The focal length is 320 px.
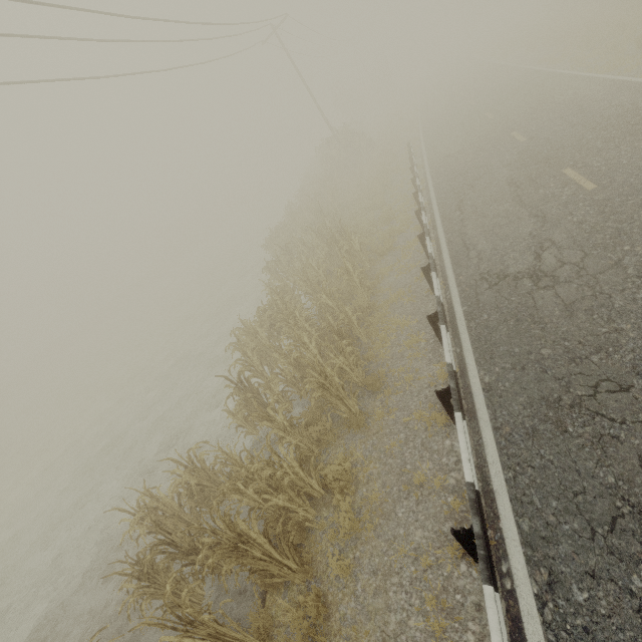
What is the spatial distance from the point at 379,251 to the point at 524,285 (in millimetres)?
6130

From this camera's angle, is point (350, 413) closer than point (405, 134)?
Yes

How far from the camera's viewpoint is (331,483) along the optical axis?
5699 mm

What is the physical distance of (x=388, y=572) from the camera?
4.55 metres

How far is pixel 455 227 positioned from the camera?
34.3 ft

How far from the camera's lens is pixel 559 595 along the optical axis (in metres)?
3.38

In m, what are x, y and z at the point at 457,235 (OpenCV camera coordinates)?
(4.27, -2.68, 10.02)

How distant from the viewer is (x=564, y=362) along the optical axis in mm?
5121

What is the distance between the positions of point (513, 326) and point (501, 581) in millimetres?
4155

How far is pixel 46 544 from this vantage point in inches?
440

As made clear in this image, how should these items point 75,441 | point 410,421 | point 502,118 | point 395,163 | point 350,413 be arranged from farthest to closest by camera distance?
point 395,163, point 75,441, point 502,118, point 350,413, point 410,421

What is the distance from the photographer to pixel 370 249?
1309 centimetres

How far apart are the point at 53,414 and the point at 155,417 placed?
806 inches

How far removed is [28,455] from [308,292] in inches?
944

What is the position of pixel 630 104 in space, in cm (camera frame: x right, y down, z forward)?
(961, -671, 997)

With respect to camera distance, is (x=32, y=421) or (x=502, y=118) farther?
(x=32, y=421)

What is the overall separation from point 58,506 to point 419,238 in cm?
1716

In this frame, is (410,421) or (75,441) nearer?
(410,421)

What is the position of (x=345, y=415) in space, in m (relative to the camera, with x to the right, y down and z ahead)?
(0.51, 1.96, 6.63)

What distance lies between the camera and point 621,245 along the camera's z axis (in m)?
6.13

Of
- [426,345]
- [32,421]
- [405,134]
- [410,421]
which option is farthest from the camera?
[32,421]
